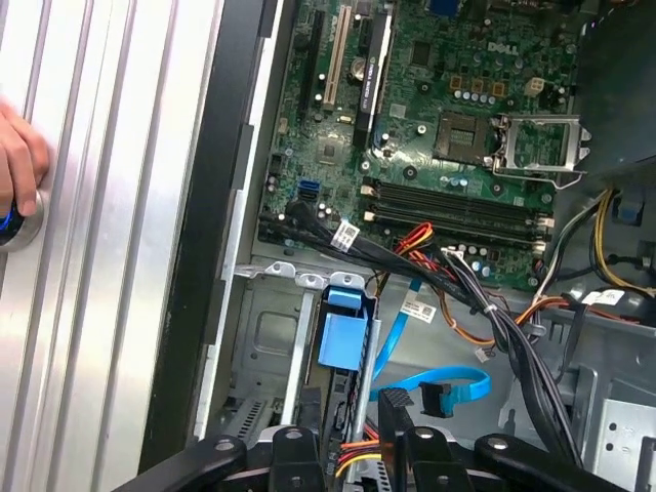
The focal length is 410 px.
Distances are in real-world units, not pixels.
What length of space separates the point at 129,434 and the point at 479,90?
432 mm

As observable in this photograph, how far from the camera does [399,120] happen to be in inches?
13.77

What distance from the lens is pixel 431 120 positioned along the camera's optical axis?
1.145 feet

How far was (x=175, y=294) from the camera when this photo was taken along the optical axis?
0.190 m

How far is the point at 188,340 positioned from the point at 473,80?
0.313 metres

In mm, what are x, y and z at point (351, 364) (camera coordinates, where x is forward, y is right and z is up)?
(205, 13, -57)

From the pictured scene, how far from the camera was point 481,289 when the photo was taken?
284 mm

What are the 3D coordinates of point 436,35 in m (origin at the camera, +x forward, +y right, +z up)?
(0.352, 0.096, 0.187)

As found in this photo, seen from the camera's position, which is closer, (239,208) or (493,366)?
(239,208)

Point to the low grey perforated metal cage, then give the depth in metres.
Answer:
(262, 344), 0.359 metres

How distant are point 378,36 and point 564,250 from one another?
231 millimetres

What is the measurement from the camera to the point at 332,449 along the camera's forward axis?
0.200m

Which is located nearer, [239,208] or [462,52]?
[239,208]

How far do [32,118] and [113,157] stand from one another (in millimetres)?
84

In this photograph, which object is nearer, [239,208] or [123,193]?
[239,208]

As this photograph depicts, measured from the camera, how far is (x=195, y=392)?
192mm

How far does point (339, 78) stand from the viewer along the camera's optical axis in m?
0.348

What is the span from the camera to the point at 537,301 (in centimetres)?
32.7
